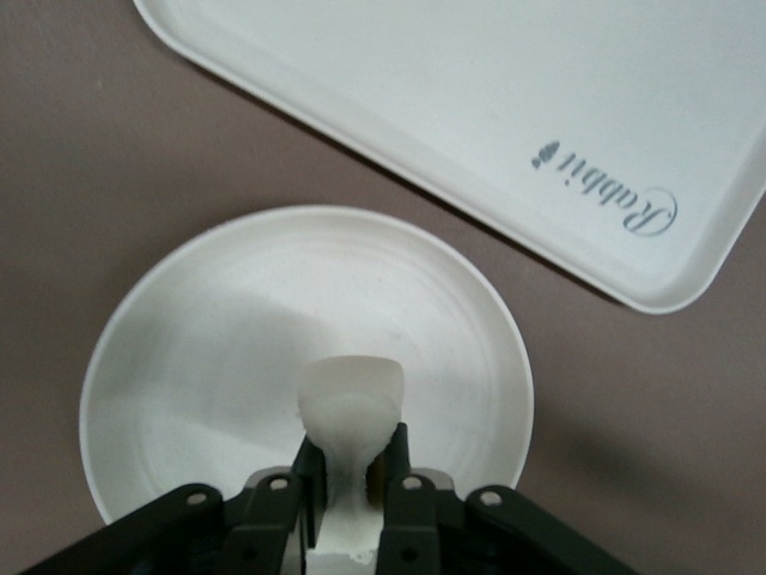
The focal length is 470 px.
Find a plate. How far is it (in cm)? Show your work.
Position in the image: (181, 361)
Edges: (86, 373), (520, 339)
Size in pixels = sqrt((520 - 86)^2 + (373 - 339)^2) = 435 px
True size: about 18.6 cm
Distance from the camera = focal length * true size / size in pixels = 470 * 18.6 / 435 = 20.1 cm
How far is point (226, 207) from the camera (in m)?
0.20
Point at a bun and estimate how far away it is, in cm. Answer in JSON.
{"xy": [350, 413], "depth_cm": 13.4}
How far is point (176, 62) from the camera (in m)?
0.19
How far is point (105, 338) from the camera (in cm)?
18.1
